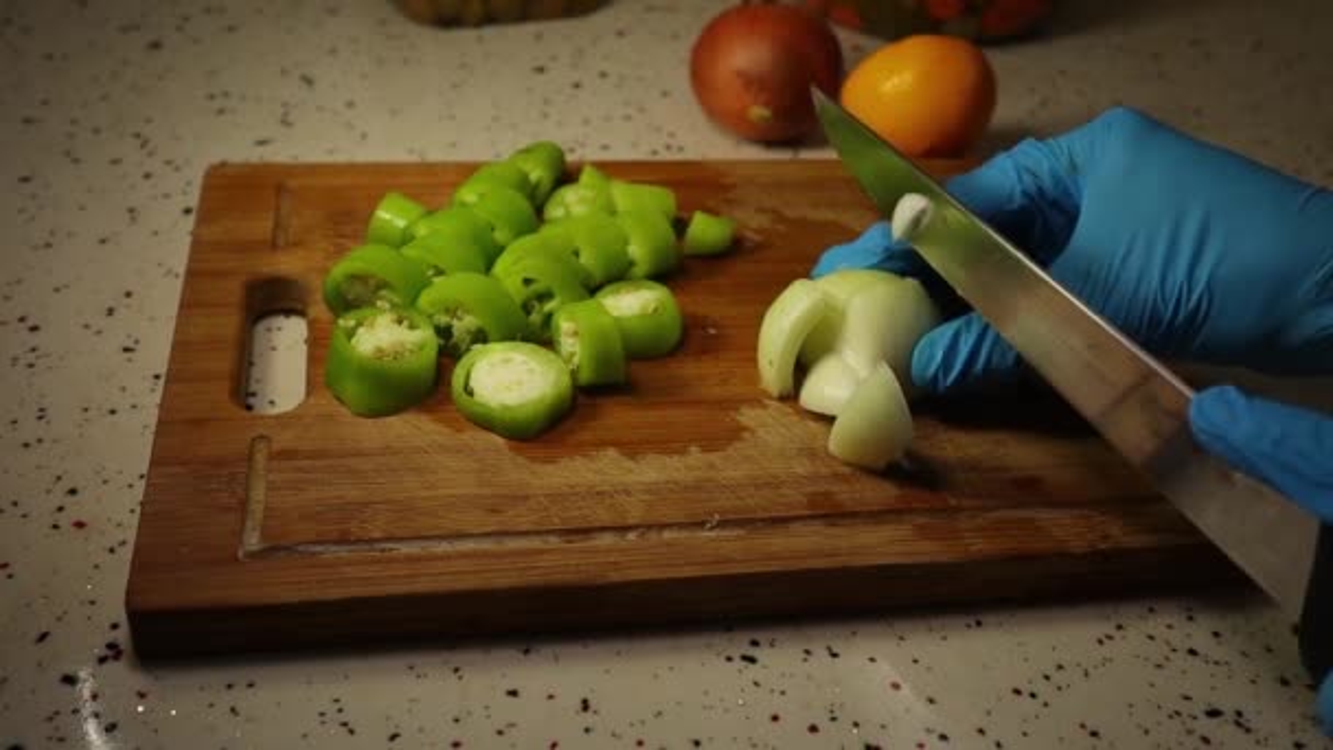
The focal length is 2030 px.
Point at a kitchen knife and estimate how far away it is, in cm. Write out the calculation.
Position in the image: (1099, 376)
Edge pixels: (814, 95), (1331, 626)
Apparent size = √((1331 - 814)² + (626 - 95)²) = 741 px
Actual size ≈ 23.1 cm
Distance = focal length · actual size / apparent size = 2030 · 23.1 / 741 = 63.3 cm
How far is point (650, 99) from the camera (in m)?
0.94
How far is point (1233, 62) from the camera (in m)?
1.01
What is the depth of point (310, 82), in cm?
94.1
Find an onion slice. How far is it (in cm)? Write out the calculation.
Position in the image: (788, 334)
Edge pixels: (768, 393), (805, 279)
Apparent size = √((805 - 768)² + (393 - 279)²) = 120 px
Actual size ≈ 4.1 cm
Distance = focal length · actual size / apparent size = 2030 · 4.1 / 120 = 69.4 cm
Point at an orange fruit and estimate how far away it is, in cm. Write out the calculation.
Position in the image: (924, 95)
Edge pixels: (842, 88), (994, 99)
Apparent size = √((994 - 842)² + (99 - 88)²) = 152 px
Actual size ≈ 6.3 cm
Distance = focal length · actual size / apparent size = 2030 · 6.3 / 152 = 84.1 cm
